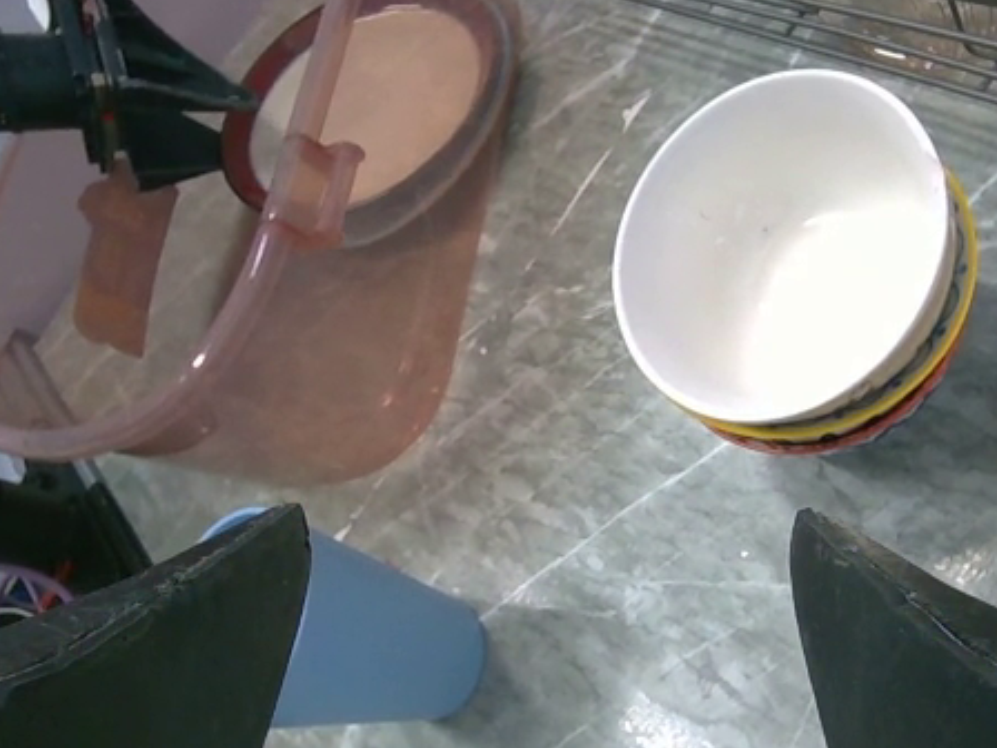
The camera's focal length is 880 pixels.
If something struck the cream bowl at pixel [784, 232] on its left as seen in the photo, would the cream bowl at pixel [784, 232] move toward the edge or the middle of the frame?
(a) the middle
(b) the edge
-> (b) the edge
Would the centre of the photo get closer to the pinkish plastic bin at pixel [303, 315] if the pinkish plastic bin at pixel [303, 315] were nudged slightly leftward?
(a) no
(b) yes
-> (a) no
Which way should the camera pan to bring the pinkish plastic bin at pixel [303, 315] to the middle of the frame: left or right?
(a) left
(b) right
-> (a) left
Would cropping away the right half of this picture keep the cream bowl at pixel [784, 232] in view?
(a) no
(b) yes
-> (a) no
